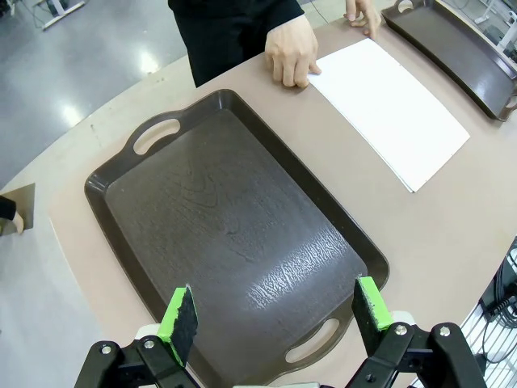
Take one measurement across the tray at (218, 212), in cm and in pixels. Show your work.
Actual span ≈ 28.7 cm
Edges: (149, 309), (311, 173)
Span in the image = √((311 − 149)² + (309 − 173)²) = 212 px
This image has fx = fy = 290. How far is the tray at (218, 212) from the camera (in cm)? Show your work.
Distance from the camera = focal length × actual span ÷ span in the image = 290 × 28.7 ÷ 212 = 39.3 cm
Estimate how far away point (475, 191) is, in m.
0.43
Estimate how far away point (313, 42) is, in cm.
45.0
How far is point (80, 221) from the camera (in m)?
0.41
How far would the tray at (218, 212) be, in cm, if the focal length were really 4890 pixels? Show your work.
Distance from the camera = focal length × actual span ÷ span in the image = 4890 × 28.7 ÷ 212 = 662.0 cm
